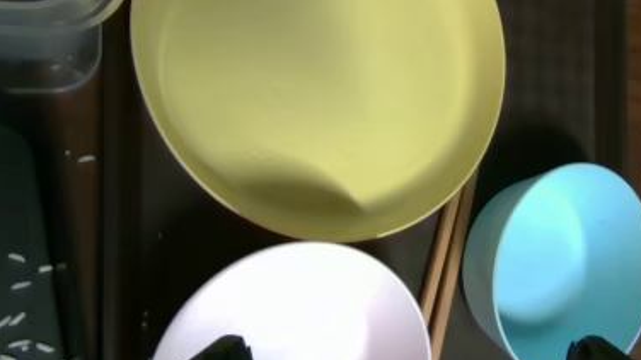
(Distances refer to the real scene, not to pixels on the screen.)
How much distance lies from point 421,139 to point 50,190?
17.3 cm

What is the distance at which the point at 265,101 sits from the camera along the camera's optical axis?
0.884ft

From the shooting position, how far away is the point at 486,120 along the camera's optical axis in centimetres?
29.4

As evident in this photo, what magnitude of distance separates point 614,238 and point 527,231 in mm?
54

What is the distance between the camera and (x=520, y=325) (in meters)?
0.321

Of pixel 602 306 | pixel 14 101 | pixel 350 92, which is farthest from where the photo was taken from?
pixel 602 306

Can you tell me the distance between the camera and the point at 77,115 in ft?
0.807

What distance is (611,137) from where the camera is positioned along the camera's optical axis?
34.9cm

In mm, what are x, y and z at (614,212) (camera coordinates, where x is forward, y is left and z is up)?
(306, -174, -20)

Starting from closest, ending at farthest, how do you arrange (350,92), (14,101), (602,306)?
1. (14,101)
2. (350,92)
3. (602,306)

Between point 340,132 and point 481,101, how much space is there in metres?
0.082

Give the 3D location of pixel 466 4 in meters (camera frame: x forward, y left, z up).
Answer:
(0.292, -0.080, 0.096)

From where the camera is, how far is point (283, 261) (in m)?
0.240

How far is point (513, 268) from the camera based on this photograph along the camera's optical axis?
321 mm

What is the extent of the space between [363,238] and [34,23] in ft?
0.528

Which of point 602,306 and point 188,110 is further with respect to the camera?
point 602,306

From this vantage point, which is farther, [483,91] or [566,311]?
[566,311]

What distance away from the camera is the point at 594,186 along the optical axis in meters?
0.298

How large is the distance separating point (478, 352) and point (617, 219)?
0.115m

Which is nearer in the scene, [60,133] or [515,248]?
[60,133]

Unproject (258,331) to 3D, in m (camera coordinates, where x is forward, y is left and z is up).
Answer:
(0.267, 0.028, -0.071)

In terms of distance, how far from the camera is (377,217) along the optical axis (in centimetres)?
28.1

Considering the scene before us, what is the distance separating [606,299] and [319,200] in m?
0.190
